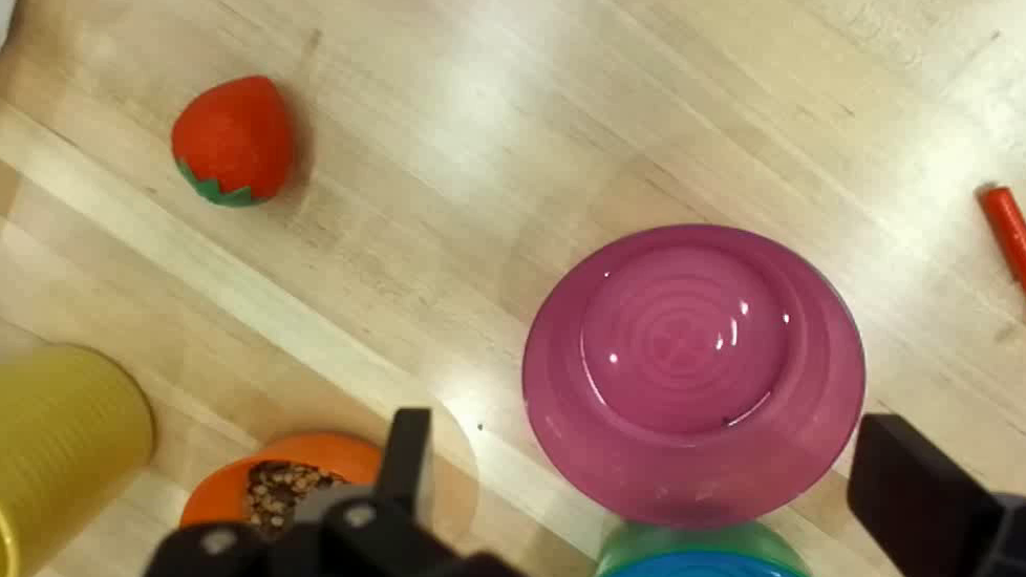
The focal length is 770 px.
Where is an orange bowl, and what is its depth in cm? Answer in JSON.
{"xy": [346, 456], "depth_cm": 34.5}
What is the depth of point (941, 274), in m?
0.29
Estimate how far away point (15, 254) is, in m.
0.37
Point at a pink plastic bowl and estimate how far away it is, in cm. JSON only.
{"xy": [696, 369], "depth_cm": 31.6}
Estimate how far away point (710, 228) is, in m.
0.28
